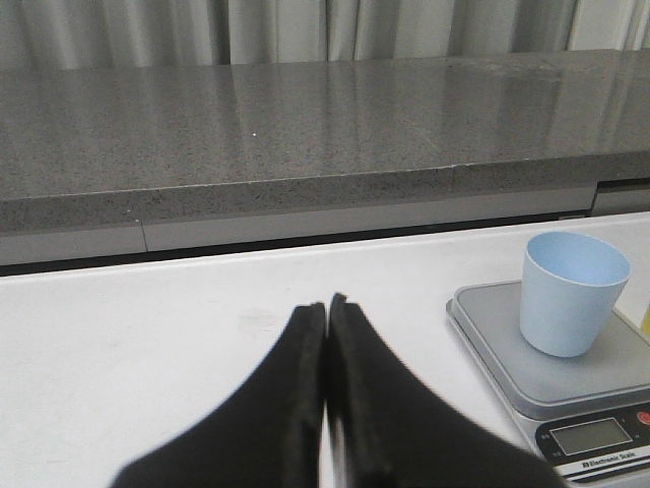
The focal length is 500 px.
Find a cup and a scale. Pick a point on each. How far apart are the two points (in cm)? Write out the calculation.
Cup: pixel (574, 305), depth ≈ 37.2 cm
Scale: pixel (579, 409), depth ≈ 37.4 cm
Offset in the image plane ≈ 7.8 cm
Depth offset = 37.4 − 37.2 = 0.2 cm
Straight-line distance = √(offset in the image plane² + depth offset²) = √(7.8² + 0.2²) = 7.8 cm
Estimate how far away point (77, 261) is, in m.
0.591
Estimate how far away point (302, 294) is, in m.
0.541
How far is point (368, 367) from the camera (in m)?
0.087
